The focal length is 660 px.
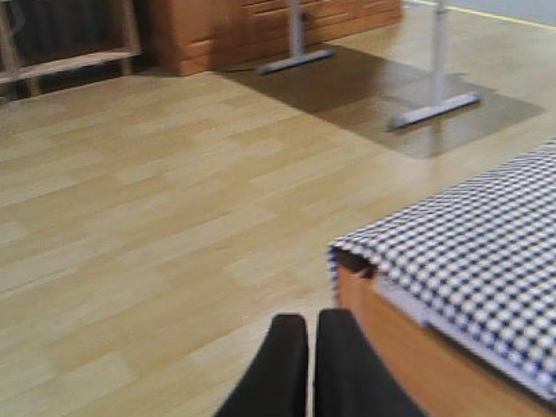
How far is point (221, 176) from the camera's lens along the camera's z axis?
2.385 metres

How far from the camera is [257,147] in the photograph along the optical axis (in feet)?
8.528

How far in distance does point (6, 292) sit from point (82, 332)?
1.035 ft

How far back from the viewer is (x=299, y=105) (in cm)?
297.3

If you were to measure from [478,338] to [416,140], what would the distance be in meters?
1.750

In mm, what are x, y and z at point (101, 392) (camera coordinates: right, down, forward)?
(-379, 397, 1480)

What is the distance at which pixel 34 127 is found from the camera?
9.597 feet

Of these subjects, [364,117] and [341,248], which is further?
[364,117]

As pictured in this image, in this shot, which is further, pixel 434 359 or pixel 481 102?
pixel 481 102

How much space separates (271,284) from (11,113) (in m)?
1.883

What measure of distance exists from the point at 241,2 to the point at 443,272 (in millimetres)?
2842

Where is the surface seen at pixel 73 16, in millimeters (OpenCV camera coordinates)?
(-1078, -1016, 3578)

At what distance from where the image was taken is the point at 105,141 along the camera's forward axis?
2.737 metres

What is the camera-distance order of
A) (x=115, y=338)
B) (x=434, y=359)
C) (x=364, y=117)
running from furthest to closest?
(x=364, y=117), (x=115, y=338), (x=434, y=359)

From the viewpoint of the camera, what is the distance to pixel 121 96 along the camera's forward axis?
10.593 feet

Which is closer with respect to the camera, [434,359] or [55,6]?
[434,359]

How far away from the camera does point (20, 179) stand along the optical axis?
2.467 meters

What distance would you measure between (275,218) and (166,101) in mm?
1281

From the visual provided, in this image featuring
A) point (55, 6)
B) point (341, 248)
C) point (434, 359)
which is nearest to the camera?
point (434, 359)

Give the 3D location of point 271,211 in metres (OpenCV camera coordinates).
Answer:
(-0.021, 0.011, 2.135)

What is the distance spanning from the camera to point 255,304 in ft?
5.603

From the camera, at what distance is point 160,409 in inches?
55.78

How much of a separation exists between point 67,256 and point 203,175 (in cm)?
60.3
